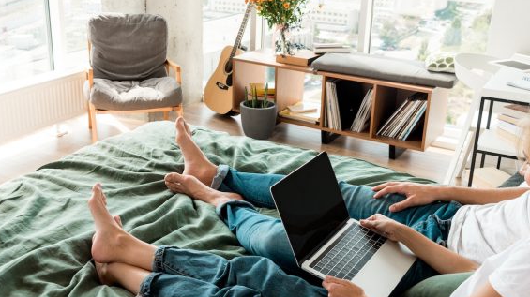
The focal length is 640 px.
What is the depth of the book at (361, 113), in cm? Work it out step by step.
Opposite edges: (374, 89), (354, 132)
Actual size ~ 30.9 cm
Size in pixels = sqrt((374 - 354)**2 + (132 - 89)**2) = 47 px
Distance from the camera = focal length * actual size / size in pixels = 640 * 30.9 / 47 = 420.8 cm
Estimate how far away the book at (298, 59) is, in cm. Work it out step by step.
Opposite edges: (275, 54), (321, 54)
Actual size ~ 31.2 cm
Size in pixels = 321 - 275 = 46 px
Distance from the camera = focal length * actual size / size in pixels = 640 * 31.2 / 46 = 434.1 cm
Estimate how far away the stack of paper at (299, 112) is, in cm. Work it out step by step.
Opposite edges: (279, 110), (319, 118)
Actual size ~ 28.1 cm
Size in pixels = sqrt((319 - 279)**2 + (118 - 110)**2) = 41 px
Distance from the camera = focal length * actual size / size in pixels = 640 * 28.1 / 41 = 438.6 cm
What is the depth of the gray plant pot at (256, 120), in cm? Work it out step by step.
Opposite edges: (258, 102), (258, 139)
Actual size ~ 25.2 cm
Size in pixels = 139 - 102 = 37 px
Distance from the camera = focal length * actual size / size in pixels = 640 * 25.2 / 37 = 435.9 cm
